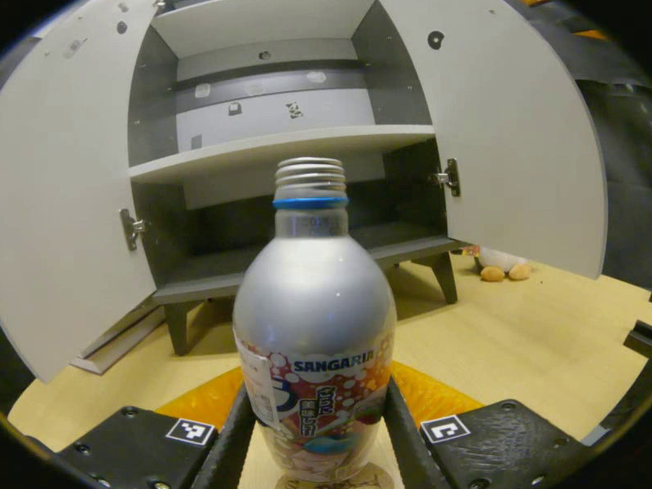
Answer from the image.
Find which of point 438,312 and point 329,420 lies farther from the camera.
point 438,312

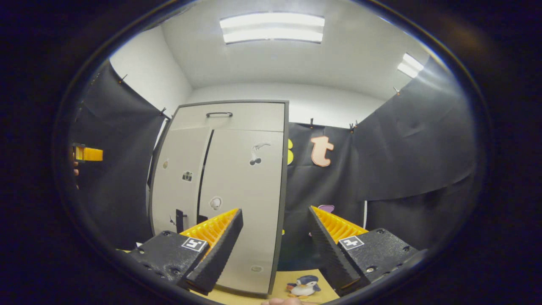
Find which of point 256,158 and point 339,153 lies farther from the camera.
point 339,153

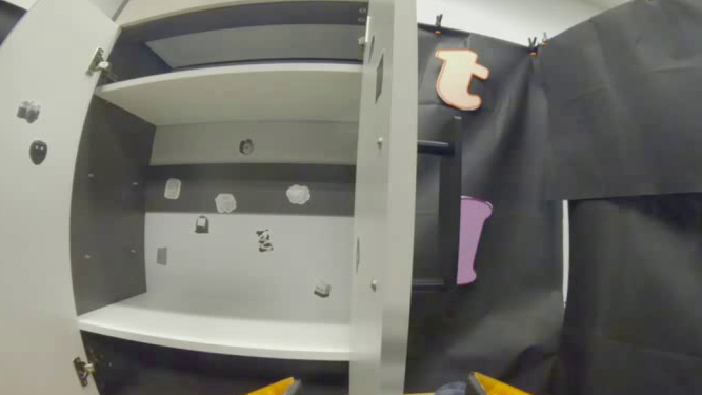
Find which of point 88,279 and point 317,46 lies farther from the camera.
point 317,46

